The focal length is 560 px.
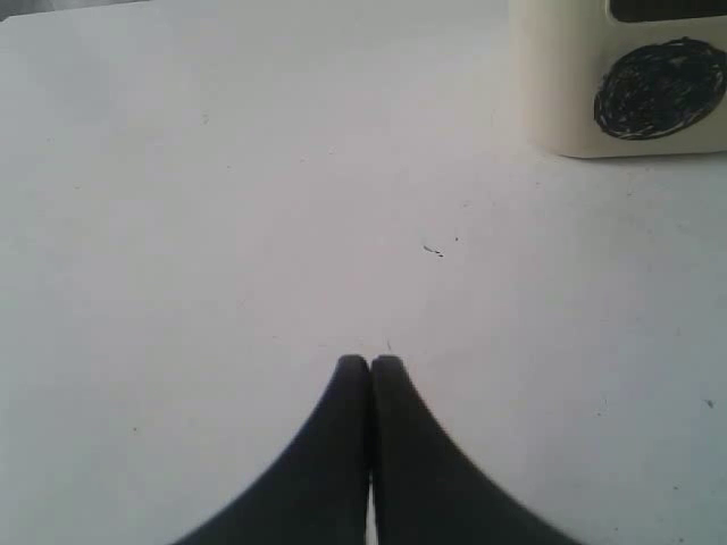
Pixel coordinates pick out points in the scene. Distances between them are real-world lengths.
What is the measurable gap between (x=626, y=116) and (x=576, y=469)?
134mm

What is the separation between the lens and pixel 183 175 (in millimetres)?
279

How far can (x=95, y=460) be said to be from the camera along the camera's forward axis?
0.609 ft

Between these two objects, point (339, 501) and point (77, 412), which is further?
point (77, 412)

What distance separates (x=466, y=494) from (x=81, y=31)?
0.446m

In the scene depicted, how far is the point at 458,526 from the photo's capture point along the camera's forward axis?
0.061 meters

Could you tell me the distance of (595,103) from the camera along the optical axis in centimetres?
21.5

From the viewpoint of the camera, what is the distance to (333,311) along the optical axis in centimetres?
20.9

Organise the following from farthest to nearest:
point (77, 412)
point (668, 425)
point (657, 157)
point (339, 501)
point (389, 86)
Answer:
point (389, 86)
point (657, 157)
point (77, 412)
point (668, 425)
point (339, 501)

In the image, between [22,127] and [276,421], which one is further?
[22,127]

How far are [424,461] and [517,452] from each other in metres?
0.100

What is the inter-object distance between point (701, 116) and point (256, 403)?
194mm

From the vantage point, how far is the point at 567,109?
0.730 feet

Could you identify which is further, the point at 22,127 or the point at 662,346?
the point at 22,127

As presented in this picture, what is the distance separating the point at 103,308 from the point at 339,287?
9.8cm

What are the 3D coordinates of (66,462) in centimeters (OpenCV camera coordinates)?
(-9.8, 7.1, 18.7)

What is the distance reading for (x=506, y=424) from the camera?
171 mm

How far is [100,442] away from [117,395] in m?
0.017

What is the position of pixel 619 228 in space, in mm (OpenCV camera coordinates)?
(98, -7, 214)

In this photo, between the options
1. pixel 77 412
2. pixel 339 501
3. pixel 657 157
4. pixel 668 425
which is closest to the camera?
pixel 339 501

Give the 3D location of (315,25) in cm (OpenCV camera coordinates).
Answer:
(-3.0, -14.2, 36.1)

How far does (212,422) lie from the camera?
0.614 ft

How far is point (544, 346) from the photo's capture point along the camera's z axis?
18.7 centimetres
